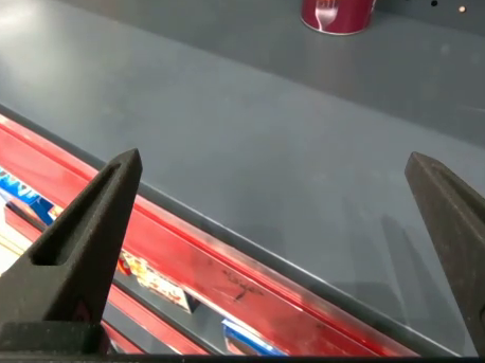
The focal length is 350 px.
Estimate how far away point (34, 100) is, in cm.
24.8
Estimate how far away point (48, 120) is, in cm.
23.4
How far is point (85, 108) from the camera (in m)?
0.24
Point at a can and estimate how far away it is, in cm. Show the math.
Position in the image: (339, 2)
Edge pixels: (302, 8), (373, 8)
Size in pixels = 373 - 302 = 71 px
Real size: about 6.3 cm
Depth = focal length * real size / size in pixels = 350 * 6.3 / 71 = 31.1 cm
